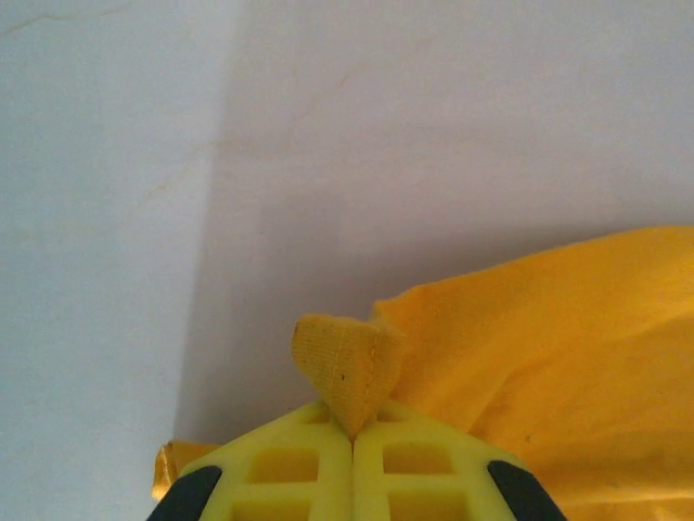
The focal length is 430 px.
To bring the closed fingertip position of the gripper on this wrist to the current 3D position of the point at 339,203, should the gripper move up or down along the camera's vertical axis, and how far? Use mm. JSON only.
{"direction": "up", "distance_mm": 56}

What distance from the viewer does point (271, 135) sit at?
0.499ft

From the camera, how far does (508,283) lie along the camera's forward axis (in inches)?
6.10

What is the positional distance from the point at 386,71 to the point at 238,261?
88 millimetres

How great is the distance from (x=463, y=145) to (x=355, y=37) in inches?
2.20

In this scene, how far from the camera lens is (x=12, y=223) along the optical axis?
0.473ft

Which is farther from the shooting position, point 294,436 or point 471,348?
point 471,348

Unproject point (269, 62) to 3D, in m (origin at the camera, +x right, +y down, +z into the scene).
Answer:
(-0.028, -0.070, 0.150)

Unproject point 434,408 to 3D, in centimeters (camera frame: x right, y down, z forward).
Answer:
(3.1, 5.3, 15.0)

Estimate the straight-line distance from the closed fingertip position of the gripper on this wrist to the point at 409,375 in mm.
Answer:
60

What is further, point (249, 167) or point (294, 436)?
point (249, 167)

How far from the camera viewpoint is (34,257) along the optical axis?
0.146 m

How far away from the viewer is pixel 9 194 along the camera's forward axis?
14.3cm

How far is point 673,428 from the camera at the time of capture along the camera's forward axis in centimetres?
16.2

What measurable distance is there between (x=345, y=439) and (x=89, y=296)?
121 millimetres

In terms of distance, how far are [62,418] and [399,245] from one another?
0.137 metres

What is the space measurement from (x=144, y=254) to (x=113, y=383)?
0.048 m

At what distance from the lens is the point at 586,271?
0.158m

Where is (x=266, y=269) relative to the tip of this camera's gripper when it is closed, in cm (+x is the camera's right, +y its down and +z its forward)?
(-3.1, -3.1, 6.2)

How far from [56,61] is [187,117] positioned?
45mm

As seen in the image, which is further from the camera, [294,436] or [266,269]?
[266,269]

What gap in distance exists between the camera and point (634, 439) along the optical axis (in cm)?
16.2

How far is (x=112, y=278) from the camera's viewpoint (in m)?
0.149

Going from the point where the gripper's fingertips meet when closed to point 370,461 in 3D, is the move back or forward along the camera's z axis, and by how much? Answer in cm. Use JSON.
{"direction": "back", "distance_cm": 2.9}

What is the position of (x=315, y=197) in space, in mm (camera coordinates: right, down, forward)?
(-12, -23, 156)
